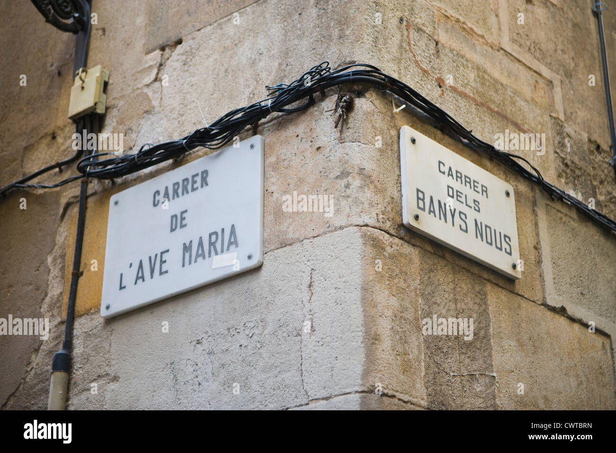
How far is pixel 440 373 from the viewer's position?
309cm

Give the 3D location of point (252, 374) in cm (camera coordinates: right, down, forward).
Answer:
(-19, 51, 310)

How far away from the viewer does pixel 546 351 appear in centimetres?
354

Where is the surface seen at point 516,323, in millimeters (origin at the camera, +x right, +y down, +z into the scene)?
(808, 375, 3475)

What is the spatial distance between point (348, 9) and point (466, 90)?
645mm

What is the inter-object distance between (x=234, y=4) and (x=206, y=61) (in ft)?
0.90

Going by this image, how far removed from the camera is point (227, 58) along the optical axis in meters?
3.75

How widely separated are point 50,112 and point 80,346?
4.18 ft

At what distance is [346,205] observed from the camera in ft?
10.2

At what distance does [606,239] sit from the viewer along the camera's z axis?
4.12 metres

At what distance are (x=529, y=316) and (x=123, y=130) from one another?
192 centimetres

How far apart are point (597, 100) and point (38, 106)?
2.79 m

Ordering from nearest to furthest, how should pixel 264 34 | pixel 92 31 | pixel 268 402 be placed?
pixel 268 402
pixel 264 34
pixel 92 31

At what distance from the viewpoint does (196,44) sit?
390 centimetres

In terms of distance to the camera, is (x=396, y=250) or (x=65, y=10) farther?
(x=65, y=10)

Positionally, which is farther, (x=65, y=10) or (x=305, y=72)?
(x=65, y=10)

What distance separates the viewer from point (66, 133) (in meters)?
4.21

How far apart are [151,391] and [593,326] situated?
189cm

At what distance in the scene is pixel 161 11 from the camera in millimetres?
4141

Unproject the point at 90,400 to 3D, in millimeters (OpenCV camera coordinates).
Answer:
(-859, 688, 3541)

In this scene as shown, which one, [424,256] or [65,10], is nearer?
[424,256]

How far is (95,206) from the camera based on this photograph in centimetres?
390

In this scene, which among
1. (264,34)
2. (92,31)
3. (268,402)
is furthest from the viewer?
(92,31)
